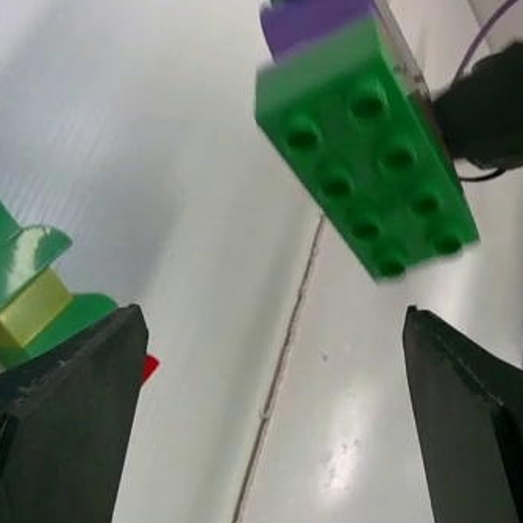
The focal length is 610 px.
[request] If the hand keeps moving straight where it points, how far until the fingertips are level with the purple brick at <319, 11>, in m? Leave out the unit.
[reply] 0.071
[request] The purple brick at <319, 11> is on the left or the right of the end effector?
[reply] right
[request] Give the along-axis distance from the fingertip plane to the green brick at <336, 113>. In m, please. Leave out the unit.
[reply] 0.028
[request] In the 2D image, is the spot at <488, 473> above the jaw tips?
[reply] no
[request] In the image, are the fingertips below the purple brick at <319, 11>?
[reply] yes
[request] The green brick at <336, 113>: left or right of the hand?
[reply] right
